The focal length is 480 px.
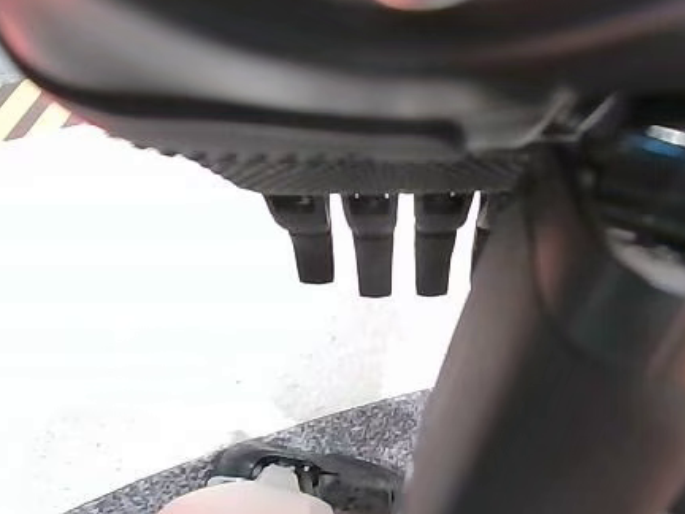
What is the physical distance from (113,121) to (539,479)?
0.070 metres

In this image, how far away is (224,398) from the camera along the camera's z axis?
509 mm

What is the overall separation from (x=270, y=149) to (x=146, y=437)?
19.57 inches

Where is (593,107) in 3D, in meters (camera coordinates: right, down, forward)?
(0.028, -0.017, 0.052)

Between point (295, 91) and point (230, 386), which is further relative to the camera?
point (230, 386)

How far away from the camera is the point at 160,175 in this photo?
62.8 cm

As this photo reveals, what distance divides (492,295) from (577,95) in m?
0.025

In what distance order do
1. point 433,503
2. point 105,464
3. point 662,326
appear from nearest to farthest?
point 662,326, point 433,503, point 105,464

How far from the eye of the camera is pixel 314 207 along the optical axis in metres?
0.139

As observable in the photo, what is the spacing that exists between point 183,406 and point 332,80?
0.509 metres

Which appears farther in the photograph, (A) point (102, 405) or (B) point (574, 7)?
(A) point (102, 405)

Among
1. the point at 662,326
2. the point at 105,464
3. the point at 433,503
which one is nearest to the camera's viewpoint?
the point at 662,326

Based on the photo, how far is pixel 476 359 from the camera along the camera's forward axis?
60 mm

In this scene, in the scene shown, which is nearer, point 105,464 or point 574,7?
point 574,7

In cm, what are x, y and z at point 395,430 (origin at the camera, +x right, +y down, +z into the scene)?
(5.6, 18.8, 49.6)

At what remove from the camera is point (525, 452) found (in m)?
0.054

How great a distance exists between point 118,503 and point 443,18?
52.8cm

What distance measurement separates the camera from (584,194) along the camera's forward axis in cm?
5.1

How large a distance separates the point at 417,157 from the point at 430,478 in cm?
4.8

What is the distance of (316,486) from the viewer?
0.432 meters

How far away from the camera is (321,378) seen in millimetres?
520

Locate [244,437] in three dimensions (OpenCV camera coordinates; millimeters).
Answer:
(-100, 187, 493)

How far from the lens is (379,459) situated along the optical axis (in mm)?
481
